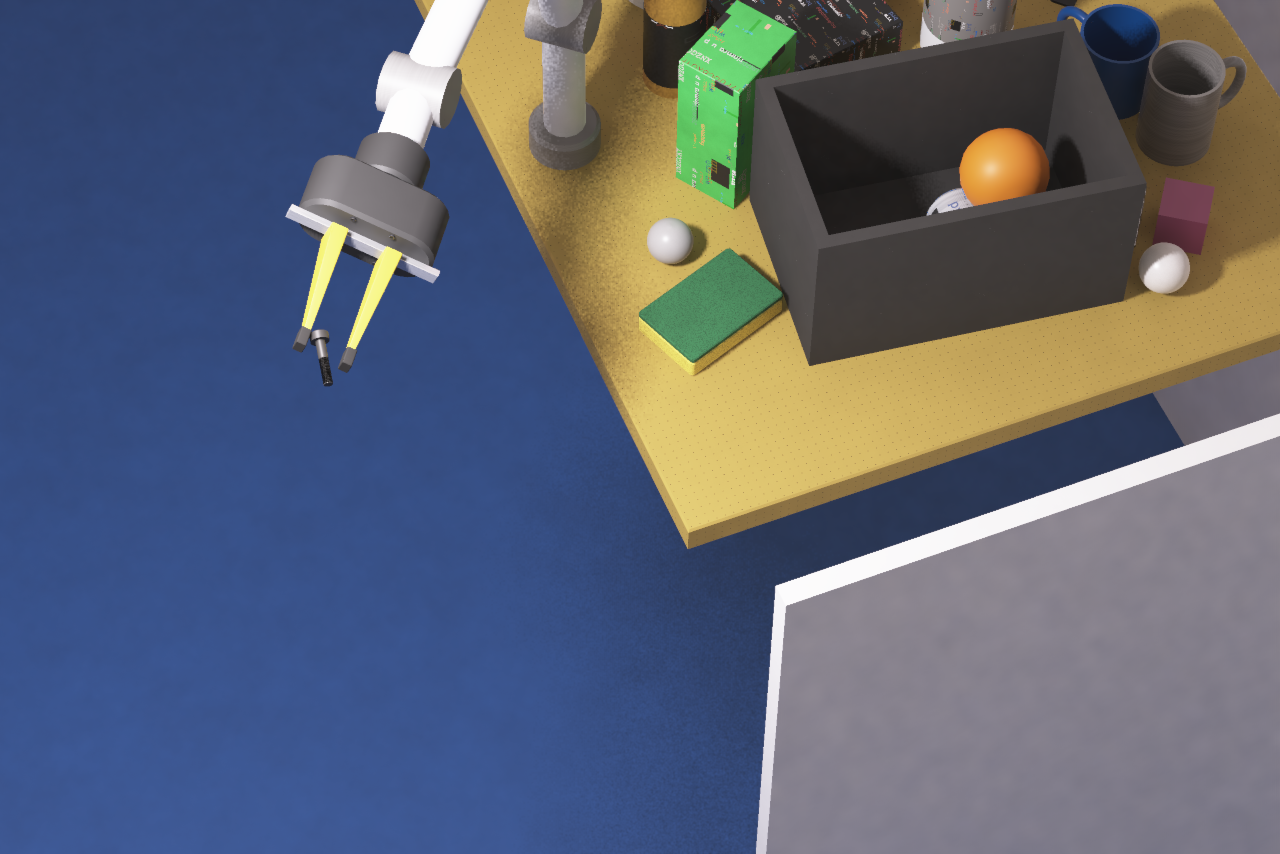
**Question:** Which is further off, the surface at (x=60, y=196) or the box at (x=726, y=99)?
**Answer:** The surface at (x=60, y=196).

**Question:** Which is further off, the sponge at (x=710, y=311) or the surface at (x=557, y=305)?
**Answer:** The surface at (x=557, y=305).

**Question:** Which is further off, the surface at (x=385, y=143) or the mug at (x=1118, y=50)?
**Answer:** The mug at (x=1118, y=50).

